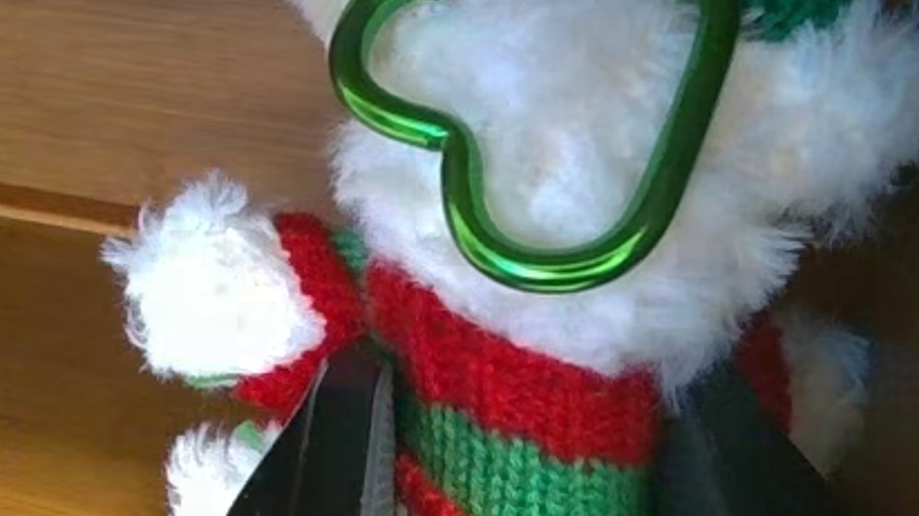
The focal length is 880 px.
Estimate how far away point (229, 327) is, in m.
0.102
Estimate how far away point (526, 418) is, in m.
0.084
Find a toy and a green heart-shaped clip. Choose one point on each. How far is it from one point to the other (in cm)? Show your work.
Toy: at (533, 392), depth ~ 8.3 cm
Green heart-shaped clip: at (519, 266), depth ~ 7.7 cm
Difference in the image plane ~ 1.2 cm
Depth difference = 8.3 - 7.7 = 0.6 cm
Distance = sqrt(difference in the image plane**2 + depth difference**2) = sqrt(1.2**2 + 0.6**2) = 1.3 cm
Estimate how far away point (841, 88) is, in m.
0.076
